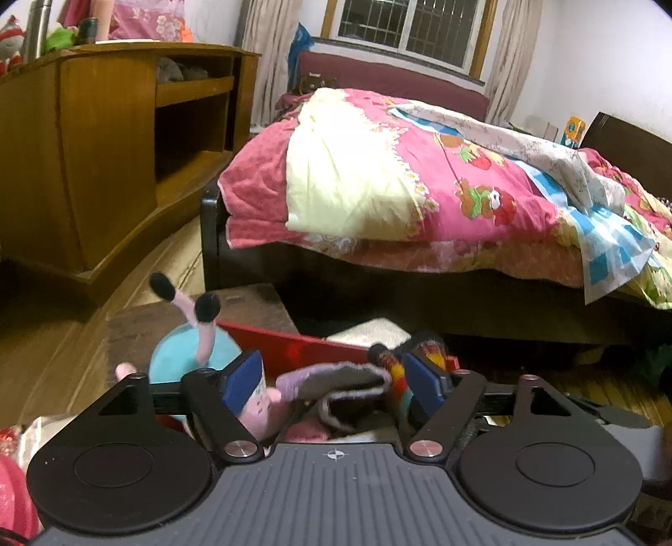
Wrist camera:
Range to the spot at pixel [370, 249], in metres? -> 0.460 metres
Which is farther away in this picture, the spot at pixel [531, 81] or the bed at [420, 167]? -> the spot at pixel [531, 81]
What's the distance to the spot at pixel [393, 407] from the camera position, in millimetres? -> 225 millimetres
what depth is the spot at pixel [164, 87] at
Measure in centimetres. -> 65.2 centimetres
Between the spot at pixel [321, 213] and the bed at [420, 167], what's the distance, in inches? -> 6.6 inches
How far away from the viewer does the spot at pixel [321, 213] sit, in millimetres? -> 414 millimetres
